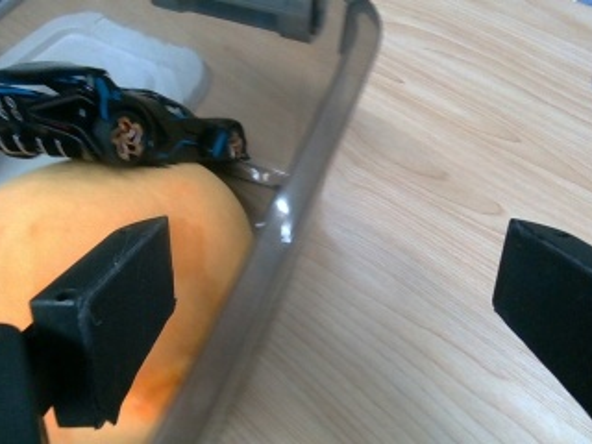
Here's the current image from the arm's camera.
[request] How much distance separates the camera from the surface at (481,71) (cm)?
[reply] 33 centimetres from the camera.
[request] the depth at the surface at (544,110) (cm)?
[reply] It's roughly 30 centimetres from the lens.
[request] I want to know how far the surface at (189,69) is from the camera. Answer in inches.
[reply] Roughly 13 inches from the viewpoint.
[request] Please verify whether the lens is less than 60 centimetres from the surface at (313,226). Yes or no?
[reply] yes
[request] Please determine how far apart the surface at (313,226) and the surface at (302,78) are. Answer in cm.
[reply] 14 centimetres or so.
